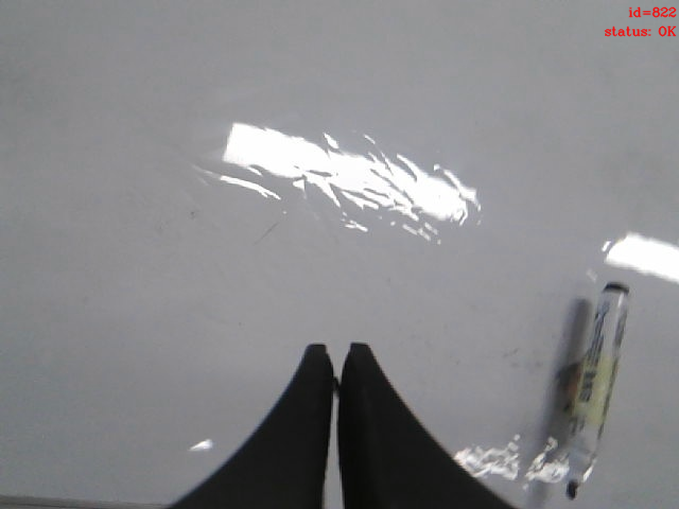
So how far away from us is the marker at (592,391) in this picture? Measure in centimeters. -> 29.6 cm
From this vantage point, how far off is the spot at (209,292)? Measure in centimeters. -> 24.1 cm
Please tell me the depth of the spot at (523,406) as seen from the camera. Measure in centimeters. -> 28.9 cm
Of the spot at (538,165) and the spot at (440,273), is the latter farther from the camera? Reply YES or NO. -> NO
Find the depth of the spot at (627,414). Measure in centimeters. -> 31.7 cm
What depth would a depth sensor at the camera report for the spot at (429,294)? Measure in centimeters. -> 28.3 cm
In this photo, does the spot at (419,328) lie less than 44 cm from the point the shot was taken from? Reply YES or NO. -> YES
